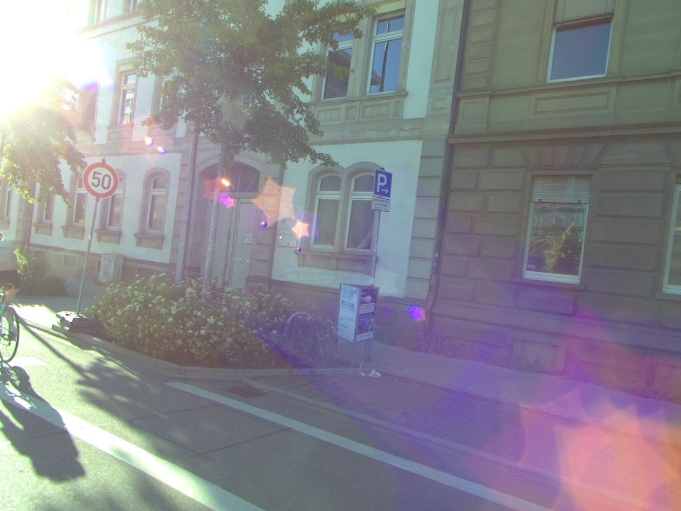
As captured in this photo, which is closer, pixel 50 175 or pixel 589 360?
pixel 589 360

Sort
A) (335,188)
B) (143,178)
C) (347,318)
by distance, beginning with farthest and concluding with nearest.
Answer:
(143,178) > (335,188) > (347,318)

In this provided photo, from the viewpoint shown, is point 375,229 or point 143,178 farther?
point 143,178

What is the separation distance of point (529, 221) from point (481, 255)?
108 cm

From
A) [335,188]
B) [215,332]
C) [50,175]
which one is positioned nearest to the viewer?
[215,332]

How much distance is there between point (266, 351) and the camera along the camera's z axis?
7039mm

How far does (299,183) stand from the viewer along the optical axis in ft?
41.8

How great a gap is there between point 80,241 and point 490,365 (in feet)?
51.9

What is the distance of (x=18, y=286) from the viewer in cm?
596

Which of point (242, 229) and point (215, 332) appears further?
point (242, 229)

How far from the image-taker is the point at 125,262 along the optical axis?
54.4 feet

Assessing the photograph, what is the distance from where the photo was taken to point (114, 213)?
17.9 m

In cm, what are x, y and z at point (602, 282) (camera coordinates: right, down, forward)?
(458, 47, 858)

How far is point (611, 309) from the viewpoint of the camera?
846cm

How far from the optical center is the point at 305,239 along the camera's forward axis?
12.5 meters

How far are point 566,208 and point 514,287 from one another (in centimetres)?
169

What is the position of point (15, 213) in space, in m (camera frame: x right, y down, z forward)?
(-14.12, -1.74, 21.11)

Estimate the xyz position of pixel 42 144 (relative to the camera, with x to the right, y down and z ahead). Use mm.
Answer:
(-8043, -2852, 13220)

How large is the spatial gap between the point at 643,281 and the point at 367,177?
6127 mm

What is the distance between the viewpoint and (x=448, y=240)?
10217 millimetres

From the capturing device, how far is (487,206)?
9.84 metres

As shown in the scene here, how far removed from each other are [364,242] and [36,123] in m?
9.23

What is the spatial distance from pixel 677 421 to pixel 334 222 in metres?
7.94
